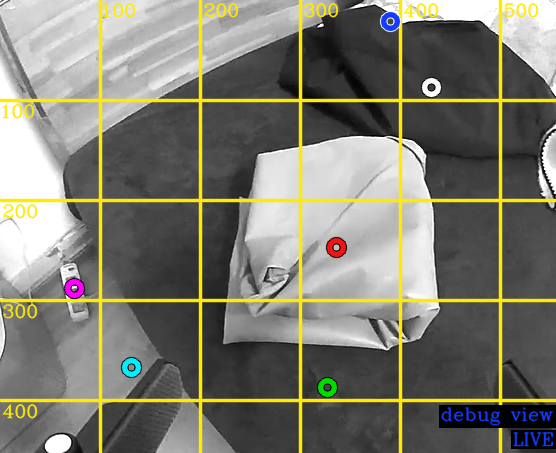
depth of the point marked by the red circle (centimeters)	48.3
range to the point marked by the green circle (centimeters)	44.5
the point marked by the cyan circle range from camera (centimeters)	93.0
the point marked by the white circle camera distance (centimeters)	67.4
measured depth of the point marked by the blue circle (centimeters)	72.3
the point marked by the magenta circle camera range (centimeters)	103.2
